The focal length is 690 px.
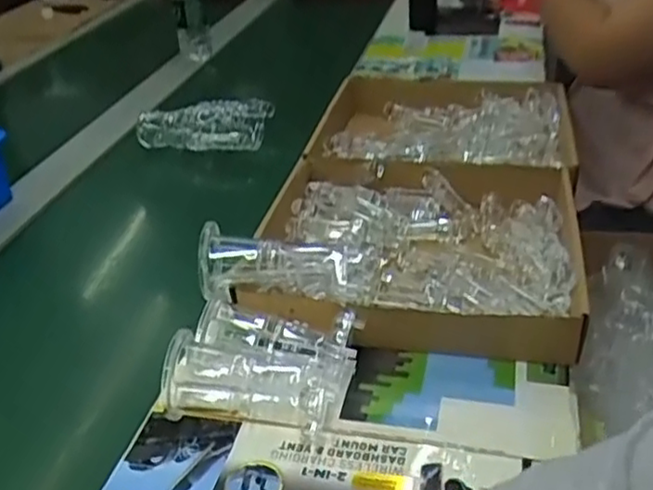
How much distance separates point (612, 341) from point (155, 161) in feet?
2.27

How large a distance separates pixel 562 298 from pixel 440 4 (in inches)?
51.10

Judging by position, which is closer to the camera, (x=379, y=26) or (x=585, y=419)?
(x=585, y=419)

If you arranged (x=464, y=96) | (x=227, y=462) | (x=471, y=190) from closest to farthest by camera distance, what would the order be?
(x=227, y=462) → (x=471, y=190) → (x=464, y=96)

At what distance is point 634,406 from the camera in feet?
2.56

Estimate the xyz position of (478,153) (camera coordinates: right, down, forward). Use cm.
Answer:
(18.3, -11.0, 83.9)

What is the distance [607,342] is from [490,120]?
0.33m

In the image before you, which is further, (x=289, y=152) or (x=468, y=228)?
(x=289, y=152)

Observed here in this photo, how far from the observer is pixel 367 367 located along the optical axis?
594 mm

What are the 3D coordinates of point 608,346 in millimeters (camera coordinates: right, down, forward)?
(341, 123, 841)

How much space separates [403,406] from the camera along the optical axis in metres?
0.55

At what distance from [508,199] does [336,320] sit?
11.80 inches

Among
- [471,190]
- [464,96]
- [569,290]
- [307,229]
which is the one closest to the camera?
[569,290]

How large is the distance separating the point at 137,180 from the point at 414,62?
52.7 centimetres

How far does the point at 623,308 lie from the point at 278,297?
17.18 inches

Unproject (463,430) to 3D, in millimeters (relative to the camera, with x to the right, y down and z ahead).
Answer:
(104, 140, 526)

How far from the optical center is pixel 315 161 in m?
0.84

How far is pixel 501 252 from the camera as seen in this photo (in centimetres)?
69.2

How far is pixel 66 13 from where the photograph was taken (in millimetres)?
1900

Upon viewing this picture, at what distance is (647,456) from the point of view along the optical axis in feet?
0.80

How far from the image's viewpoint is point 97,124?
1423 millimetres

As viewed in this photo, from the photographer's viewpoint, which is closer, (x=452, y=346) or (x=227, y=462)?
(x=227, y=462)

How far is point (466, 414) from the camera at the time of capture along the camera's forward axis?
0.54m
